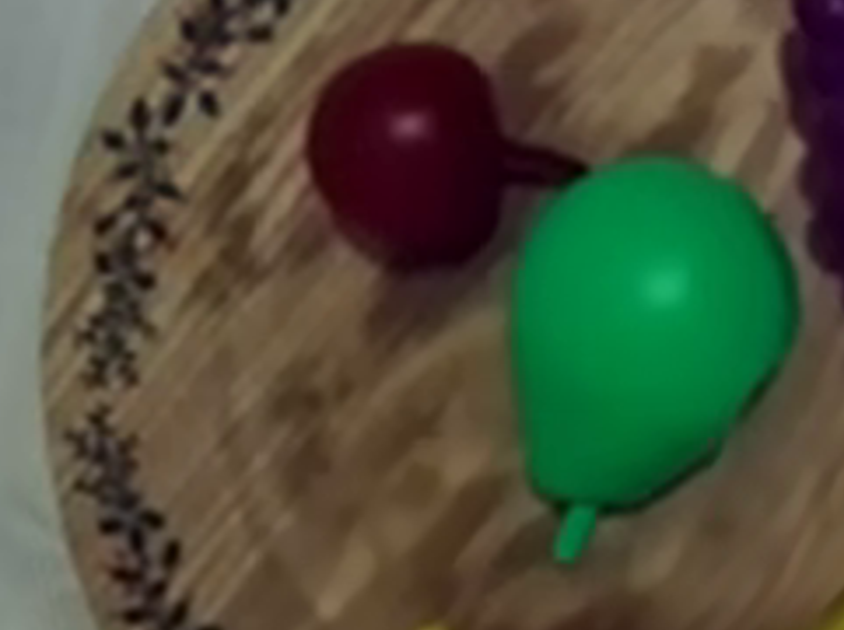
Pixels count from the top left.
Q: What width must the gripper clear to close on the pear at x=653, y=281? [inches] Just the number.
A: 2.8
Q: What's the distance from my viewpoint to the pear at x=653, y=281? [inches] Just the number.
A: 10.9
